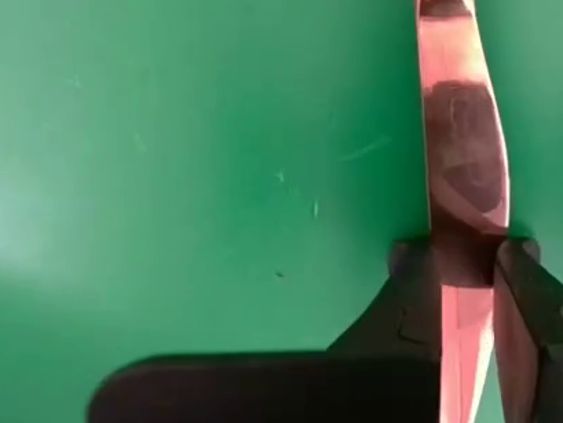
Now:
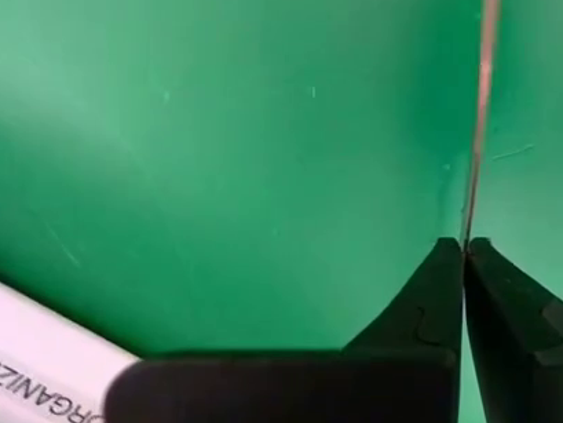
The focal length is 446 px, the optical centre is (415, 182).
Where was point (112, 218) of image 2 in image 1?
out of view
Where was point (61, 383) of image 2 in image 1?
out of view
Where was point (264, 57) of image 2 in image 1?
out of view
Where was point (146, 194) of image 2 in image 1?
out of view
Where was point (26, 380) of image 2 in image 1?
out of view
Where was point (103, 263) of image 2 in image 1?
out of view
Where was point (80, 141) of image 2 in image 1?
out of view
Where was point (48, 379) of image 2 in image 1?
out of view
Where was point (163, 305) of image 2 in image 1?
out of view
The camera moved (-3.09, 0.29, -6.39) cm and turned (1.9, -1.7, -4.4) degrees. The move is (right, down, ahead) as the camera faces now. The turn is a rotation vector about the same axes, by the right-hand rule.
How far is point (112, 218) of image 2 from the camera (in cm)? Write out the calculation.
Same point in image 1: out of view, so can't triangulate
Depth ≈ 14.9 cm
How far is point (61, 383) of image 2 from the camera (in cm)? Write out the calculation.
Same point in image 1: out of view, so can't triangulate
Depth ≈ 14.6 cm
